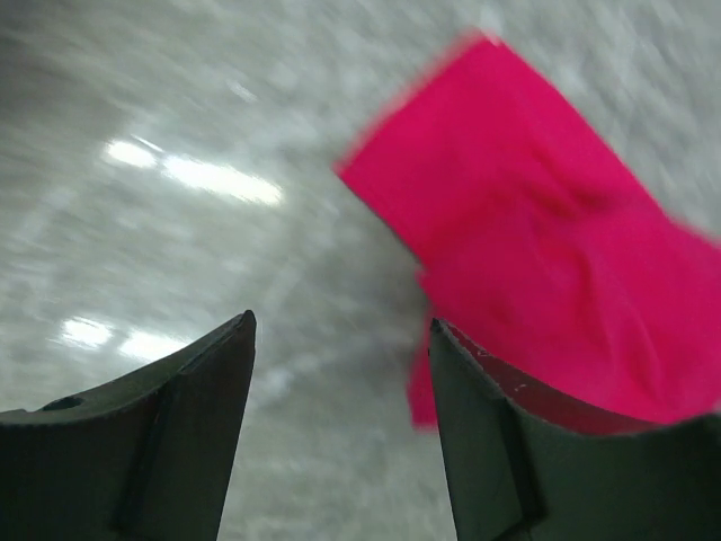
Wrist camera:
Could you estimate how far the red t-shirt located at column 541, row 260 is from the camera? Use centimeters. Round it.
The red t-shirt located at column 541, row 260 sits about 25 cm away.
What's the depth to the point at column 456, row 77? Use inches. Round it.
Its depth is about 11 in.
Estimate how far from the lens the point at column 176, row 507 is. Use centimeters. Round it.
Roughly 9 cm from the viewpoint.
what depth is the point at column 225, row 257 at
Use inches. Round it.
Its depth is about 11 in.
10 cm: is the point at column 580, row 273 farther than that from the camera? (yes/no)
yes
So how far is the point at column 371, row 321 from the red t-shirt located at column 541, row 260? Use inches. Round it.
Roughly 4 in.
